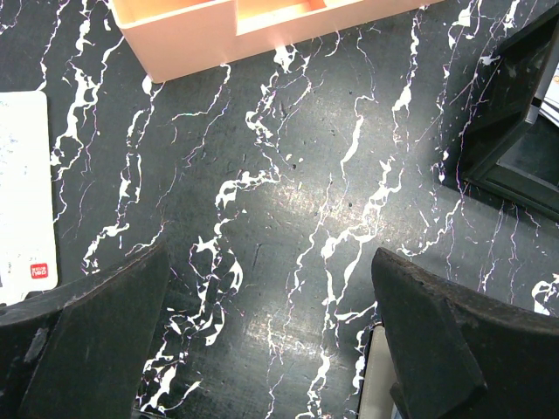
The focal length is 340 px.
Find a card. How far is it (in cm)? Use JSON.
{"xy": [28, 246], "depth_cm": 29.3}
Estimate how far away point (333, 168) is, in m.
0.322
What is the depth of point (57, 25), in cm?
30.9
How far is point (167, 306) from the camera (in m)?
0.302
